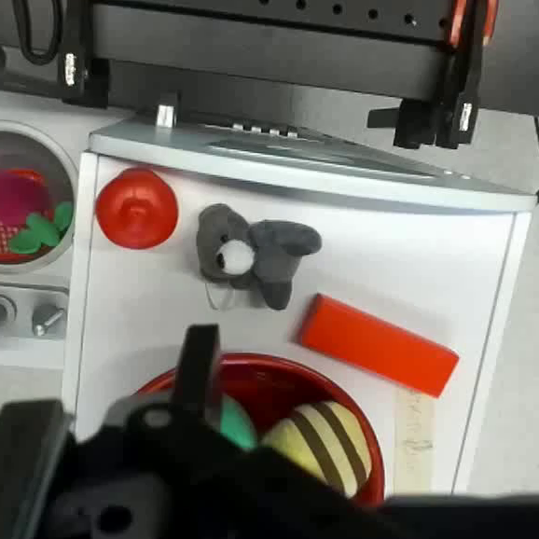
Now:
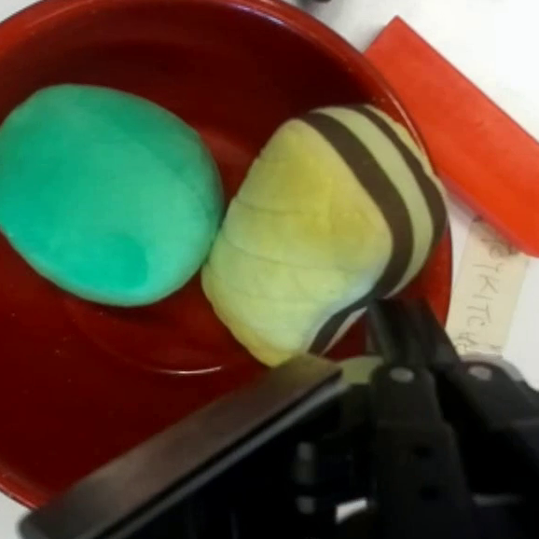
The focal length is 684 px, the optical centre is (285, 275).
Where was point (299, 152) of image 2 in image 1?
[295, 441]
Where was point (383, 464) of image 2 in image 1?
on the gripper
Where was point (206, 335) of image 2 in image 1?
hidden
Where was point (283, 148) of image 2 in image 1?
[286, 438]
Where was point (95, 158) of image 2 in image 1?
hidden
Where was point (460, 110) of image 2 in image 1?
[371, 336]
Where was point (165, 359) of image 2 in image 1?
hidden
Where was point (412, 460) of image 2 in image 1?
on the gripper
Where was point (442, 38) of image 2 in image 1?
[351, 290]
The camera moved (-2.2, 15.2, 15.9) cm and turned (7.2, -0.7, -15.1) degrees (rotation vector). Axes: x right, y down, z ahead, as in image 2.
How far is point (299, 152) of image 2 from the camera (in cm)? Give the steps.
Match in image 1: (295, 441)
Lens distortion: small
Without the rotation = (295, 441) rotated by (-7.2, 0.7, 15.1) degrees = (247, 532)
Disparity in y = 532 − 152 = 380 px
Pixels from centre = 532 − 275 = 257 px
Depth = (focal length × move down − pixels from centre × move ahead) ÷ disparity = (684 × 15.2 − 257 × 15.9) ÷ 380 = (10396.8 − 4086.3) ÷ 380 = 6310.5 ÷ 380 = 16.6 cm
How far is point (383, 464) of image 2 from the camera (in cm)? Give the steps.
Match in image 1: it moves with the camera, so can't triangulate
Depth ≈ 9.5 cm
